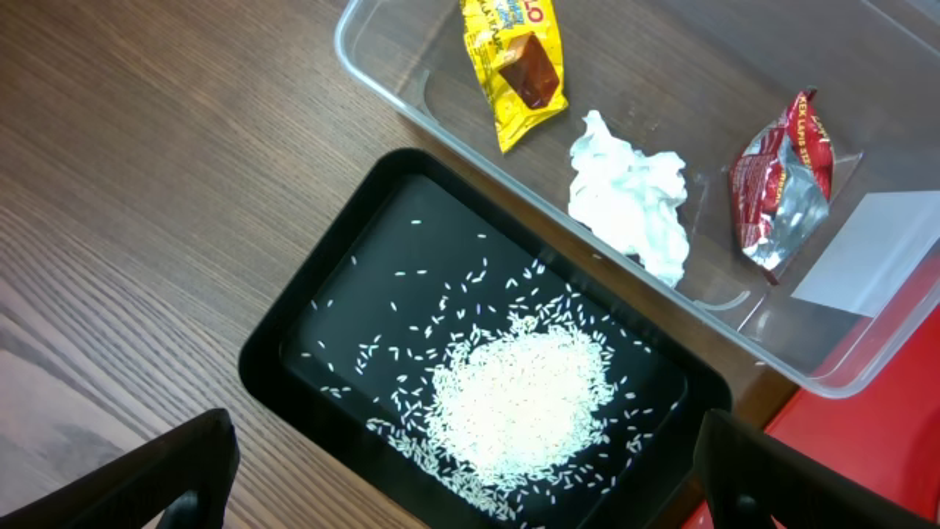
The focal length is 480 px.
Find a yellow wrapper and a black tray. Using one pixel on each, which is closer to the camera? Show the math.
Yellow wrapper: pixel (501, 21), depth ≈ 27.0 cm
Black tray: pixel (331, 315), depth ≈ 33.4 cm
Depths: 27.0 < 33.4
Closer: yellow wrapper
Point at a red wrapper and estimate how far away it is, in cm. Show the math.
Position in the image: (782, 169)
Opposite edges: (745, 148), (827, 212)
Size in pixels = √((827 - 745)² + (212 - 148)²) = 104 px
True size ≈ 6.1 cm
Distance = focal length · true size / size in pixels = 480 · 6.1 / 104 = 28.2 cm
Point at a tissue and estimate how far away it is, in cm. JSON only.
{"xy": [627, 185], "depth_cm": 29.5}
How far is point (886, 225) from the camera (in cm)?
27.9
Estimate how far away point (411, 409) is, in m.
0.336
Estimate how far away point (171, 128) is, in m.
0.333
